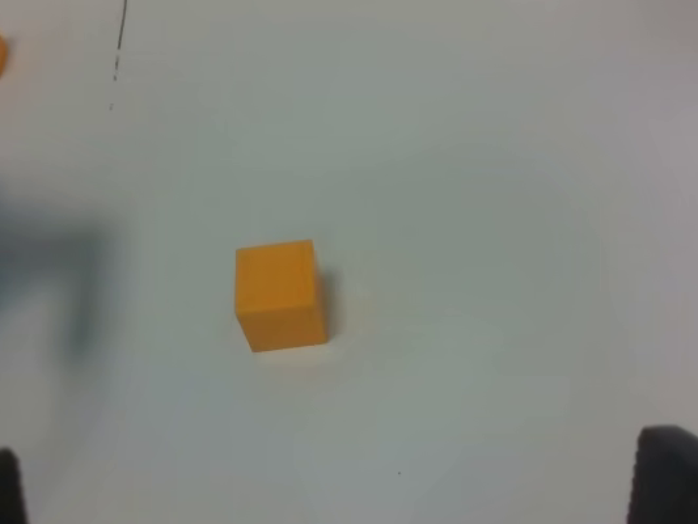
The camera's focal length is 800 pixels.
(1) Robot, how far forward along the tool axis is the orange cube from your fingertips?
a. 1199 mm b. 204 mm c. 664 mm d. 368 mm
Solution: b
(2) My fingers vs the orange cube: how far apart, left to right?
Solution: 2 mm left
